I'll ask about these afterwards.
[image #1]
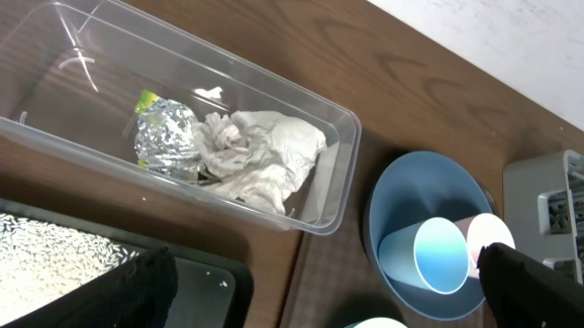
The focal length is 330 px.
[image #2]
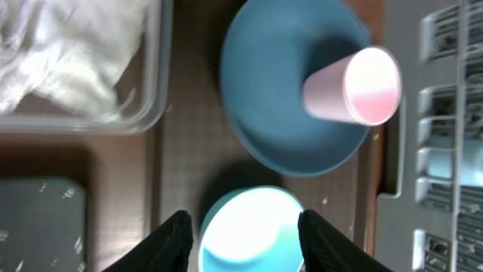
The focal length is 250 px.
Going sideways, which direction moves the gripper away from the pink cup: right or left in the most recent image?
Left
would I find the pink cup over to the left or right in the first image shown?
Right
